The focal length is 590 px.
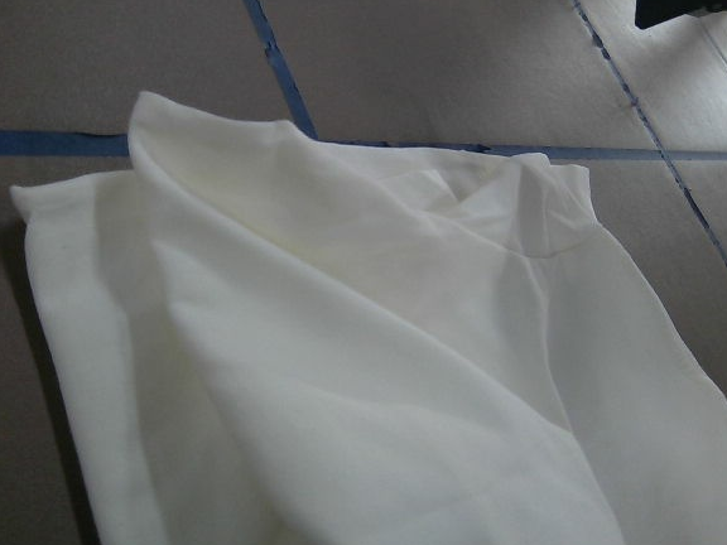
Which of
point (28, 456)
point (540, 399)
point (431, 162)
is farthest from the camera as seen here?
point (431, 162)

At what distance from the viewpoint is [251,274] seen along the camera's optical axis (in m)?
0.200

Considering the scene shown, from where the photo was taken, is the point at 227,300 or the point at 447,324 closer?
the point at 227,300

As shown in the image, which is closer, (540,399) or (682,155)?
(540,399)

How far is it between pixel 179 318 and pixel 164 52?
12.8 centimetres

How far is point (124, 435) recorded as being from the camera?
16.5cm

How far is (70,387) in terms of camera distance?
163mm

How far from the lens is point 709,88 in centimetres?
72.8

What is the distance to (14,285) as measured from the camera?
17.2cm

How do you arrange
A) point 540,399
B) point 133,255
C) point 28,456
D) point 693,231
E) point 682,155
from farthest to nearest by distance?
point 682,155 > point 693,231 > point 540,399 > point 133,255 > point 28,456

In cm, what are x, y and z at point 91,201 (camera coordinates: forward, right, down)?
(19.0, -8.8, -2.3)

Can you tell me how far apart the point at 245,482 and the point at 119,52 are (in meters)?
0.173

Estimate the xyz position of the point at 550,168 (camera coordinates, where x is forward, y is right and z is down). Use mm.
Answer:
(360, 114, -64)

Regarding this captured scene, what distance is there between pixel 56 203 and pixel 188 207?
40 millimetres

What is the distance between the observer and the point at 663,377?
329 mm

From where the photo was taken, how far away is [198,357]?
0.178 metres

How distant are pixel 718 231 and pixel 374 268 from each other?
0.421m

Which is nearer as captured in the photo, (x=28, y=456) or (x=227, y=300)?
(x=28, y=456)

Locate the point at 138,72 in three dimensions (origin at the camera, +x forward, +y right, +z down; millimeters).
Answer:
(234, -90, -80)

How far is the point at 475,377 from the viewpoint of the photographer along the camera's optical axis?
0.220 meters

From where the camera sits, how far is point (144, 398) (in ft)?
0.564

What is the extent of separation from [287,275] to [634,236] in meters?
0.314

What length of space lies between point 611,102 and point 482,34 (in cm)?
15.7
